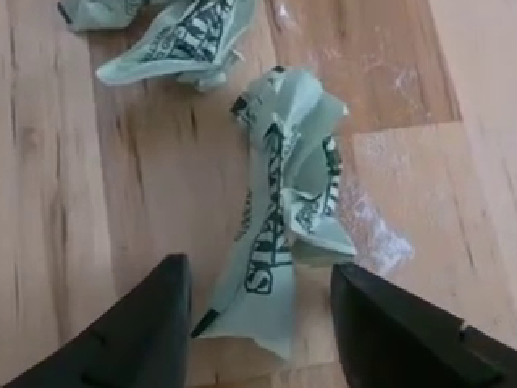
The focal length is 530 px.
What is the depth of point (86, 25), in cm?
11.8
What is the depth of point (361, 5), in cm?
13.3
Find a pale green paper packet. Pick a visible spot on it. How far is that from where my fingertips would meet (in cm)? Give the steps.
Where the fingertips would meet: at (266, 280), depth: about 10.9 cm
Pale green paper packet: at (290, 113), depth: about 10.6 cm
Ahead = object depth - fingertip depth = 10.6 - 10.9 = -0.3 cm
Right of the fingertips: about 0.4 cm
Down from the fingertips: about -3.4 cm
Distance = sqrt(ahead^2 + right^2 + down^2) = sqrt((-0.3)^2 + 0.4^2 + (-3.4)^2) = 3.4 cm
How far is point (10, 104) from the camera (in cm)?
11.6
